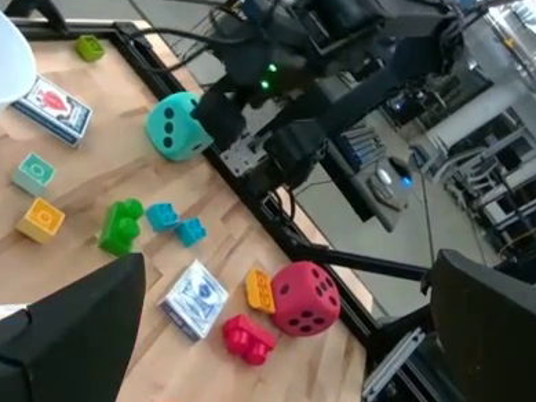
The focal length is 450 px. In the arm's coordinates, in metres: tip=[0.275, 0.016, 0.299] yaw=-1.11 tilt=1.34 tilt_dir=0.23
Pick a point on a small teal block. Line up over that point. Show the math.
Small teal block: pixel (35, 172)
Spot straight below the gripper: below the image
Error right in the image: about -0.030 m
Error up in the image: about 0.295 m
Image right, in the arm's axes = (cos(yaw), sin(yaw)) = (cos(-1.11), sin(-1.11)) = (0.445, -0.896)
Image up, in the arm's axes = (-sin(yaw), cos(yaw)) = (0.896, 0.445)
Move = error right * image right + error up * image up = -0.030 * (0.445, -0.896) + 0.295 * (0.896, 0.445) = (0.251, 0.158) m
New position = tip + move = (0.275, 0.016) + (0.251, 0.158) = (0.526, 0.174) m
Length of the move = sqrt(0.251^2 + 0.158^2) = 0.297 m
Lined up to begin with (within 0.02 m)? 0.297 >= 0.02, so no
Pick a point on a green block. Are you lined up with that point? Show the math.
Green block: pixel (120, 233)
Spot straight below the gripper: below the image
Error right in the image: about 0.076 m
Error up in the image: about 0.279 m
Image right, in the arm's axes = (cos(yaw), sin(yaw)) = (cos(-1.11), sin(-1.11)) = (0.445, -0.896)
Image up, in the arm's axes = (-sin(yaw), cos(yaw)) = (0.896, 0.445)
Move = error right * image right + error up * image up = 0.076 * (0.445, -0.896) + 0.279 * (0.896, 0.445) = (0.284, 0.056) m
New position = tip + move = (0.275, 0.016) + (0.284, 0.056) = (0.559, 0.072) m
Length of the move = sqrt(0.284^2 + 0.056^2) = 0.289 m
Lined up (within 0.02 m)? 0.289 >= 0.02, so no
